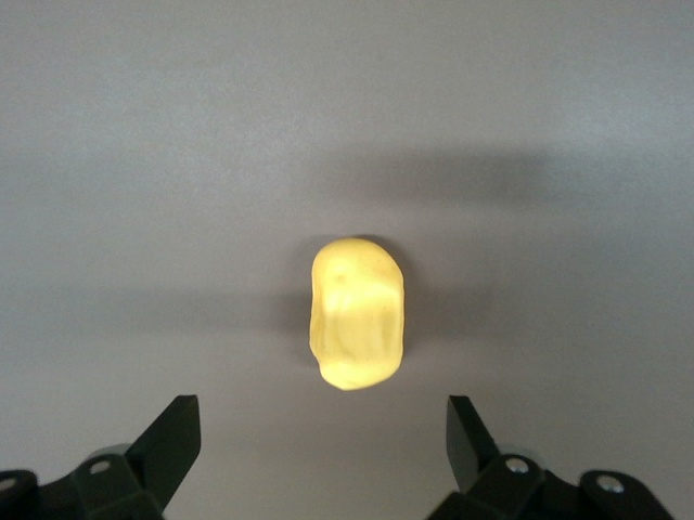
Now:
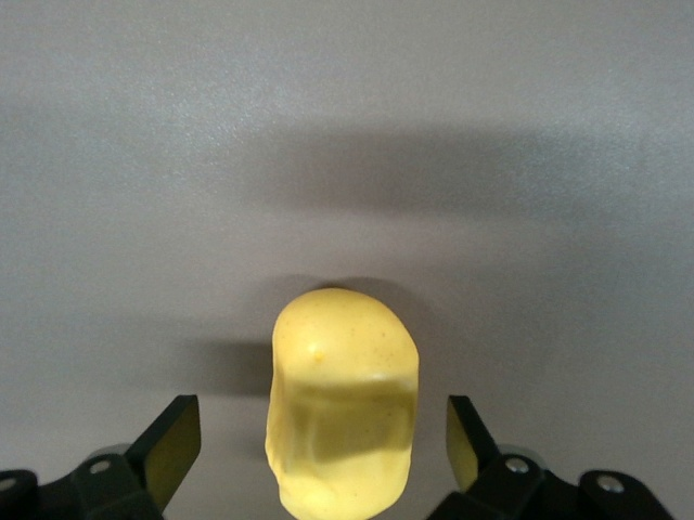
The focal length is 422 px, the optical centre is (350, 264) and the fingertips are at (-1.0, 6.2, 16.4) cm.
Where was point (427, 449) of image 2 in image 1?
[419, 356]
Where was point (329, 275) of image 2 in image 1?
[348, 233]
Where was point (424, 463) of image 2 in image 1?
[417, 367]
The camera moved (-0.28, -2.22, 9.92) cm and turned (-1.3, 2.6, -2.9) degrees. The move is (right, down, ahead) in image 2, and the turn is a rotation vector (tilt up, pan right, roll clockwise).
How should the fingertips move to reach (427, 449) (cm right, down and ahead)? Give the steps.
In image 1: (419, 356)
Lens distortion: small
Corrected for the turn = (419, 356) rotated by (1.3, -2.6, 2.9) degrees = (395, 348)
Shift in y = 348 - 449 = -101 px
Pixels from centre = 348 - 264 = 84 px
Depth = (focal length · move down - pixels from centre · move ahead) / shift = (422 · (-2.22) - 84 · 9.92) / (-101) = (-936.84 - 833.28) / (-101) = -1770.12 / (-101) = 17.5 cm
Right of the camera = (x - centre x) · depth / focal length = (427 - 350) · 17.5 / 422 = 3.2 cm
Down from the camera = (y - centre y) · depth / focal length = (449 - 264) · 17.5 / 422 = 7.7 cm
From the fingertips = (right, down, depth) - fingertips = (3.2, 7.7, 17.5) - (-1.0, 6.2, 16.4) = (4.2, 1.5, 1.1) cm
Between the fingers? maybe
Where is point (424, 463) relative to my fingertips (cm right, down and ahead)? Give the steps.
In image 1: (417, 367)
Lens distortion: small
Corrected for the turn = (417, 367) rotated by (1.3, -2.6, 2.9) degrees = (392, 359)
Shift in y = 359 - 463 = -104 px
Pixels from centre = 359 - 264 = 95 px
Depth = (focal length · move down - pixels from centre · move ahead) / shift = (422 · (-2.22) - 95 · 9.92) / (-104) = (-936.84 - 942.4) / (-104) = -1879.24 / (-104) = 18.1 cm
Right of the camera = (x - centre x) · depth / focal length = (424 - 350) · 18.1 / 422 = 3.2 cm
Down from the camera = (y - centre y) · depth / focal length = (463 - 264) · 18.1 / 422 = 8.5 cm
From the fingertips = (right, down, depth) - fingertips = (3.2, 8.5, 18.1) - (-1.0, 6.2, 16.4) = (4.2, 2.3, 1.7) cm
Between the fingers? no
